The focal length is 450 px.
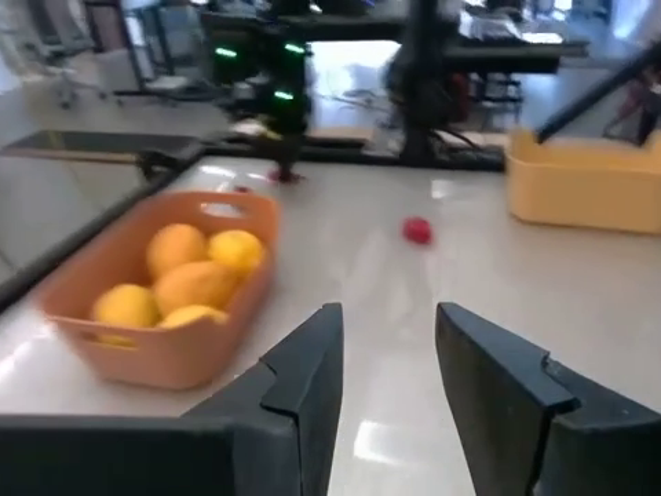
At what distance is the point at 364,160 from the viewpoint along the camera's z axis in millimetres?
734

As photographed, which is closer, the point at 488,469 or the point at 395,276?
the point at 488,469

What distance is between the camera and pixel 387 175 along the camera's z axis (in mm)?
694

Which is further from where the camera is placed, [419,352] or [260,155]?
[260,155]

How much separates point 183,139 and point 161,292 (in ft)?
11.488

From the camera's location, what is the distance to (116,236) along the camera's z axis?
17.07 inches

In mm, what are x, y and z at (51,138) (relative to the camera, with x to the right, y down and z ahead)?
(-2315, -910, 3781)

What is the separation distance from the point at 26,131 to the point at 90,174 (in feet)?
4.693

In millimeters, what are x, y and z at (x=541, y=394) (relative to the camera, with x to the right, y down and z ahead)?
(30, 21, 62)

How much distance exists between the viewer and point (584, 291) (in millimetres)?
435

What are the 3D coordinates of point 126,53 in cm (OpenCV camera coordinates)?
(-215.4, -205.8, 478.4)

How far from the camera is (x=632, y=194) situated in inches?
18.40

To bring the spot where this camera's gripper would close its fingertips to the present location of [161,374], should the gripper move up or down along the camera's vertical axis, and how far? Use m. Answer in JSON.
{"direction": "down", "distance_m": 0.076}

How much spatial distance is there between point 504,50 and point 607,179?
2.684ft

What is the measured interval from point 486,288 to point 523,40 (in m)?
0.994

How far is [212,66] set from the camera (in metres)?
0.532

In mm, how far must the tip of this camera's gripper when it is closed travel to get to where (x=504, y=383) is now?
42

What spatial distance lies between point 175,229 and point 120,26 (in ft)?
15.834

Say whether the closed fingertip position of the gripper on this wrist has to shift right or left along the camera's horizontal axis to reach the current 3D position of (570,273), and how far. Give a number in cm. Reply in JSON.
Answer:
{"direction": "right", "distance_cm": 24.0}

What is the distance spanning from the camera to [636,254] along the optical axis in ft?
1.571

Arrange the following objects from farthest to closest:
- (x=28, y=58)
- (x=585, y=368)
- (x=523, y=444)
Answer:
(x=28, y=58)
(x=585, y=368)
(x=523, y=444)

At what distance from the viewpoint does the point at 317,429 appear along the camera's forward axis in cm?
7.4

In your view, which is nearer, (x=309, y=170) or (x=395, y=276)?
(x=395, y=276)

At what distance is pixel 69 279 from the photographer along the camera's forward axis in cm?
37.9

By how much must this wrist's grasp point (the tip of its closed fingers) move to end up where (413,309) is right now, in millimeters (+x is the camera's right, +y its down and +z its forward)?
(67, 40, 323)

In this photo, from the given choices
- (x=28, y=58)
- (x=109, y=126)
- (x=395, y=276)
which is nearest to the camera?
(x=395, y=276)

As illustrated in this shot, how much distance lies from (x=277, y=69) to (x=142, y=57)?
4633mm
